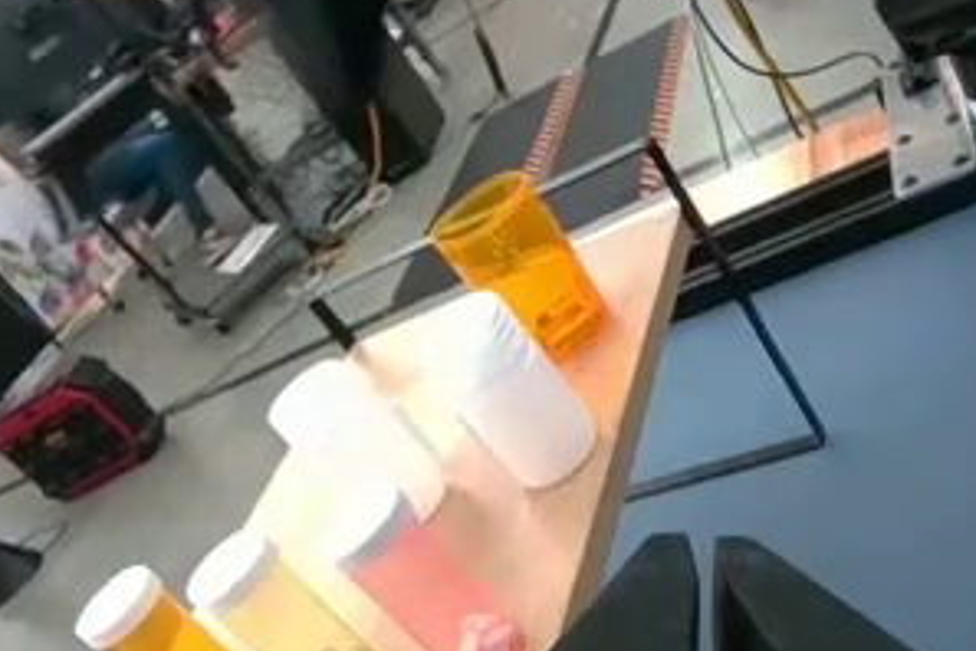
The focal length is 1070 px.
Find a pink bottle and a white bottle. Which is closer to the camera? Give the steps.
Pink bottle: at (389, 554), depth ≈ 26.9 cm
White bottle: at (527, 422), depth ≈ 33.9 cm
Depths: 26.9 < 33.9
Closer to the camera: pink bottle
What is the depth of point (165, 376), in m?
3.96
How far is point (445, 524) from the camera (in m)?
0.37
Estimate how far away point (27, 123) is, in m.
3.60
